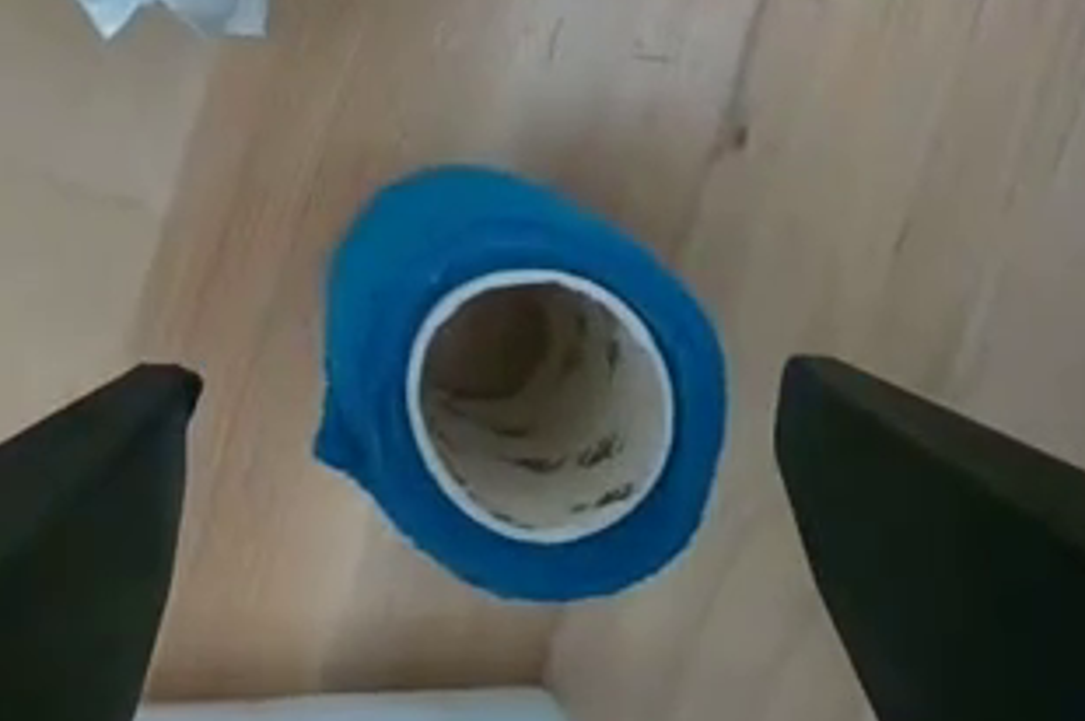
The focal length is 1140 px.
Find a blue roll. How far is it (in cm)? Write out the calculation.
Position in the image: (463, 229)
Endpoints: (414, 542), (620, 233)
Size in the image = √((620 − 414)² + (542 − 233)²) = 371 px
True size ≈ 4.0 cm
Distance = focal length × true size / size in the image = 1140 × 4.0 / 371 = 12.3 cm
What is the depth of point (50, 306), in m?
0.171
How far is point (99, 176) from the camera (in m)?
0.169
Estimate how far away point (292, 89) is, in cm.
16.9
